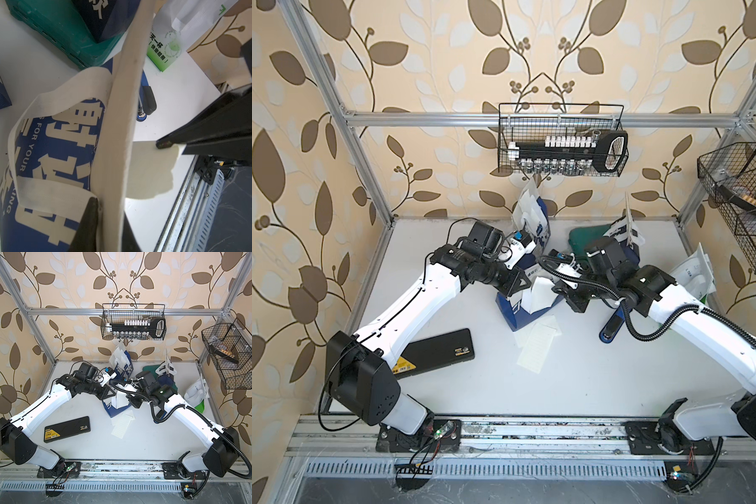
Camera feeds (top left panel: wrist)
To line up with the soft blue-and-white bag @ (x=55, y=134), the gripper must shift left.
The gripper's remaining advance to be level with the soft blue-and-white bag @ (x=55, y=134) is 87mm.
